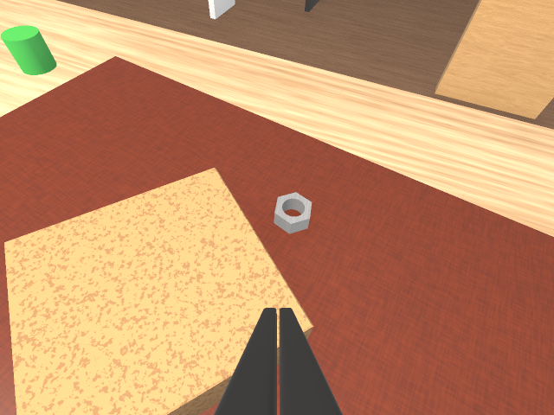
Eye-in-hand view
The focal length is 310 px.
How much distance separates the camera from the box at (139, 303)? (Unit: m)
0.144 m, roughly.
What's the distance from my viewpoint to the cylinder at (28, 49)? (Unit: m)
Close to 0.317 m.
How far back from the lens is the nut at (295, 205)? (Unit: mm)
That's 238 mm.
